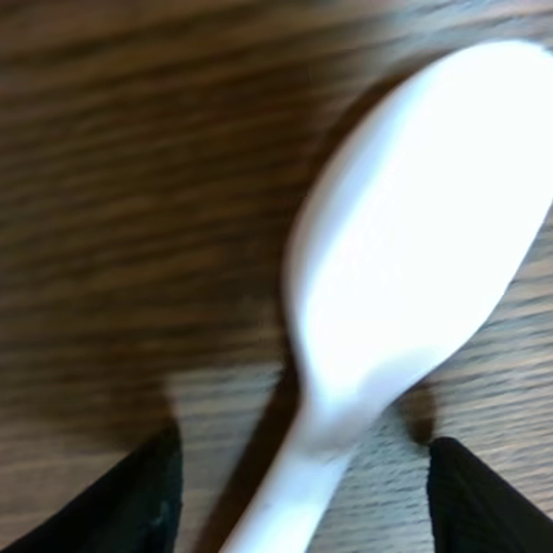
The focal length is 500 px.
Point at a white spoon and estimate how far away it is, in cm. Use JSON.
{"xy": [427, 205], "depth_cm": 6.9}
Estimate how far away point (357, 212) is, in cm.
6.9
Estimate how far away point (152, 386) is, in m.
0.089
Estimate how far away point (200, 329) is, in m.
0.085
